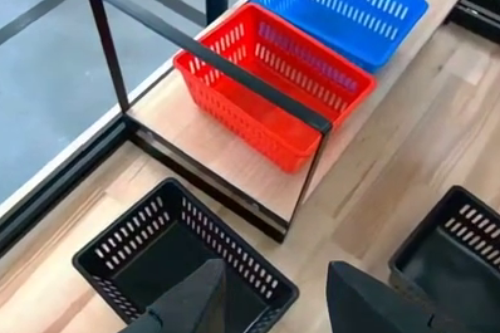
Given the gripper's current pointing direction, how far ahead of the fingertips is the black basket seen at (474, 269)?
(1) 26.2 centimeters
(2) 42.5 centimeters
1
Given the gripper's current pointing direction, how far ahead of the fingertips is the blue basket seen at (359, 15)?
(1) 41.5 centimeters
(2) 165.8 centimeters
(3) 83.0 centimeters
1
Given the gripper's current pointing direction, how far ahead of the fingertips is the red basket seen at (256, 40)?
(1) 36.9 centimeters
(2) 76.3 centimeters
1
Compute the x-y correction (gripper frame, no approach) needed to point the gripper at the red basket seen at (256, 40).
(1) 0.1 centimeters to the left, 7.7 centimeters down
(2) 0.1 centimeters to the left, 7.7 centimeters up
2
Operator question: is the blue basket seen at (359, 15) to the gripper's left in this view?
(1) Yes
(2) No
2
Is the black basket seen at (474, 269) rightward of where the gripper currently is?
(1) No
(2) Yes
2
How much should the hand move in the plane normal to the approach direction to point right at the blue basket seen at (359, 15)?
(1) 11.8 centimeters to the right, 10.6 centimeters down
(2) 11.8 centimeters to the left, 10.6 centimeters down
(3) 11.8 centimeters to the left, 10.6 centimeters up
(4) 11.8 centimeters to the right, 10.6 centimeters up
4
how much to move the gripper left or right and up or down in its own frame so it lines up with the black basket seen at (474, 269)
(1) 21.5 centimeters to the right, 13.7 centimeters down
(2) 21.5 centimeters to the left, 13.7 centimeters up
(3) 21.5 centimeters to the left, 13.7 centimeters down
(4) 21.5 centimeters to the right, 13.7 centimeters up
1
